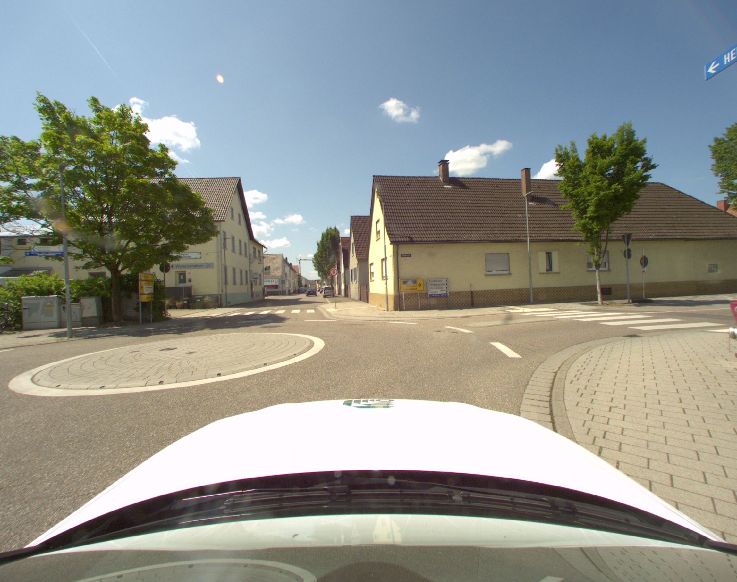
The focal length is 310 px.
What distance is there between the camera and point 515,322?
10.9 metres

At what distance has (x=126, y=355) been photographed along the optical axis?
23.4 feet

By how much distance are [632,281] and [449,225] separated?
1272cm

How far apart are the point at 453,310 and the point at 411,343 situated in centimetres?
952

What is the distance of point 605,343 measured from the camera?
24.0ft

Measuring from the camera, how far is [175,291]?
26.5 m

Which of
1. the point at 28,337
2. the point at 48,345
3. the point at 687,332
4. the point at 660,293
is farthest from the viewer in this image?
the point at 660,293

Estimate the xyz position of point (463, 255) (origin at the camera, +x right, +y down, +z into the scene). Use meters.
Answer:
(5.54, -2.07, 18.26)

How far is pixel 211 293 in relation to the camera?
91.9ft

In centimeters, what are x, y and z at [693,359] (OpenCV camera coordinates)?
(544, 113, 533)

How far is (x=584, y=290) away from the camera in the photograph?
19.7m

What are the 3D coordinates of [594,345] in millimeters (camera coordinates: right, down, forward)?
(5117, 1211, 7172)

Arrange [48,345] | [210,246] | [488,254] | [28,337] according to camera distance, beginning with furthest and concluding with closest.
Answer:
1. [210,246]
2. [488,254]
3. [28,337]
4. [48,345]

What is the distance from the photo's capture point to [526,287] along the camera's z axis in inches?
748

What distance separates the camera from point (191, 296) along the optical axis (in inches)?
1099

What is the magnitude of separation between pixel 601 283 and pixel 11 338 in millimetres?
27076

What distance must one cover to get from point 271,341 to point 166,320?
12775mm

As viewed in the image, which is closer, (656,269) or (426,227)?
(426,227)

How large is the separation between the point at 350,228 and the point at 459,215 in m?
17.9

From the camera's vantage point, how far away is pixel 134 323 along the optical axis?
15.2m

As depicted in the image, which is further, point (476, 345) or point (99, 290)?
point (99, 290)

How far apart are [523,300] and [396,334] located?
12975 mm
